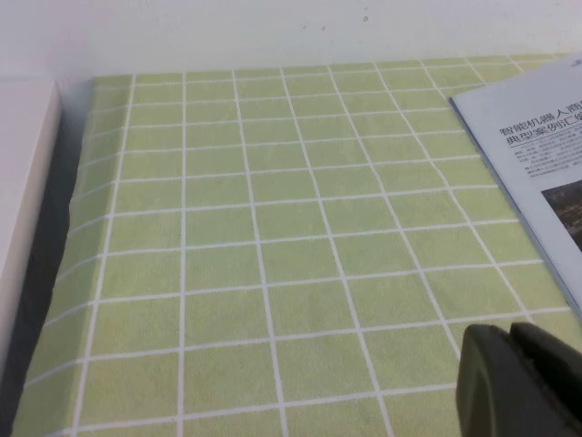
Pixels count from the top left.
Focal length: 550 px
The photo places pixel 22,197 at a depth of 410 millimeters.
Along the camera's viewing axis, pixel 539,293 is 341 millimeters out.
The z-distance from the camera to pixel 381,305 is 331 millimeters.
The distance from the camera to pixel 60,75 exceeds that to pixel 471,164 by 106 millimeters.
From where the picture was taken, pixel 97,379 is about 289 millimeters away.
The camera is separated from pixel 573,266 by 360 millimeters.
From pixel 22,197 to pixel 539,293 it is 364 millimeters.
